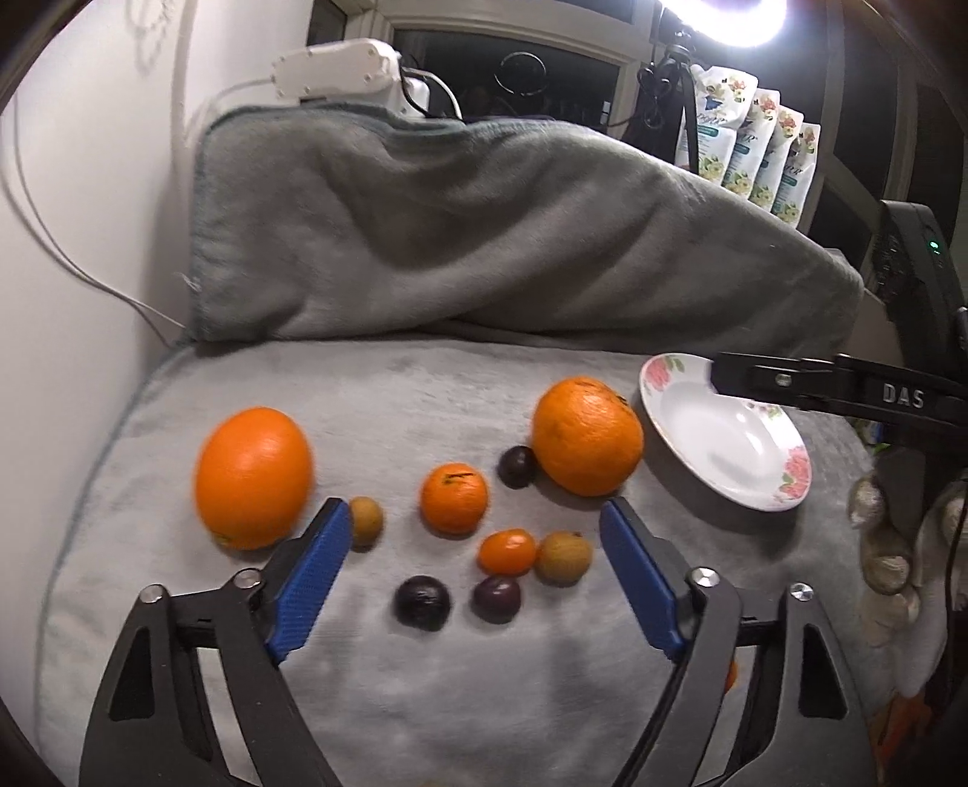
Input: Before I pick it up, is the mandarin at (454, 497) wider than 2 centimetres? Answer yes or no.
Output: yes
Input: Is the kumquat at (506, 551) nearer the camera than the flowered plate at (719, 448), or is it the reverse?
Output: Closer: the kumquat
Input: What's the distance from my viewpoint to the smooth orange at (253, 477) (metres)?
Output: About 0.142 metres from the camera.
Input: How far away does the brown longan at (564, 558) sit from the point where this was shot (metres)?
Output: Maybe 0.164 metres.
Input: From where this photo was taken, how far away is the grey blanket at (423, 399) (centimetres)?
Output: Depth: 26.2 centimetres.
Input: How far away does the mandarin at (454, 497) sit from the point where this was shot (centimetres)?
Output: The camera is 17.7 centimetres from the mandarin at (454, 497).
